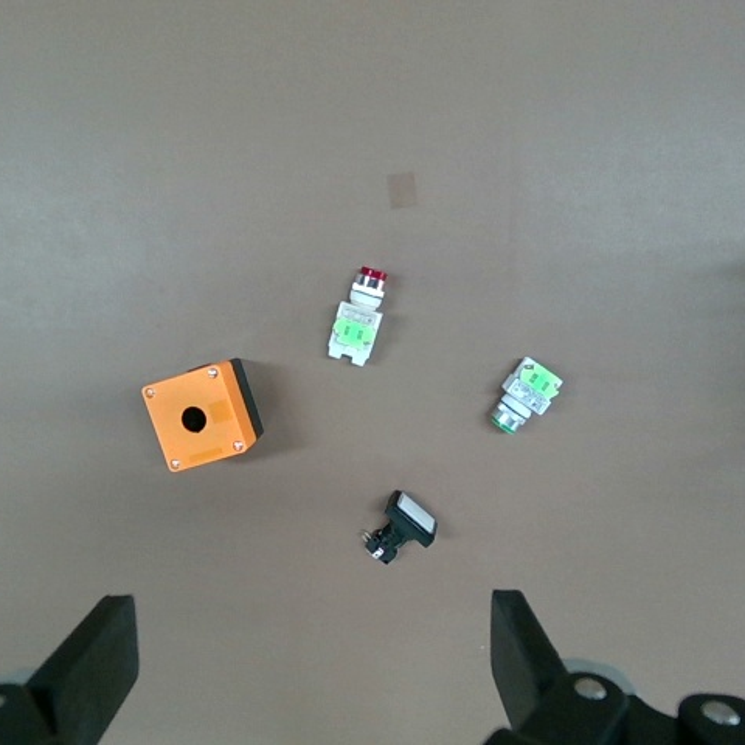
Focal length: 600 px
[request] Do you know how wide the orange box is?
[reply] 8.6 centimetres.
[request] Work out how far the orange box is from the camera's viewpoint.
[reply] 49.5 centimetres.
